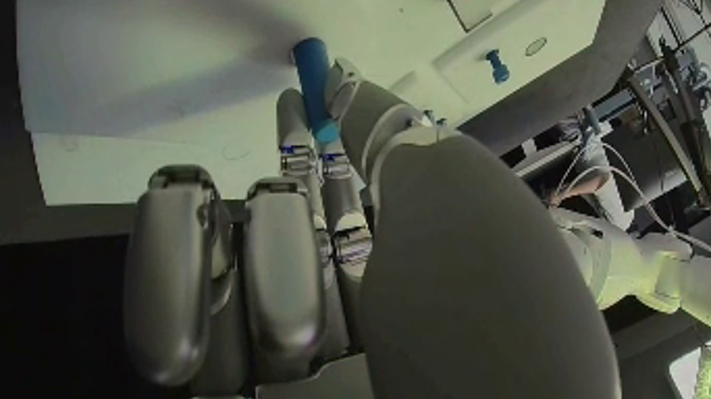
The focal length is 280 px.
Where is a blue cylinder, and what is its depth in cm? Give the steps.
Location: (310, 57)
Opposite edges: (308, 41), (324, 141)
Size in the image = sqrt((324 - 308)^2 + (141 - 41)^2) = 101 px
True size: about 4.2 cm
Depth = focal length * true size / size in the image = 280 * 4.2 / 101 = 11.6 cm
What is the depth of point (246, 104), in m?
0.154
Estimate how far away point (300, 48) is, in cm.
12.6
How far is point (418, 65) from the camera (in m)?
0.197
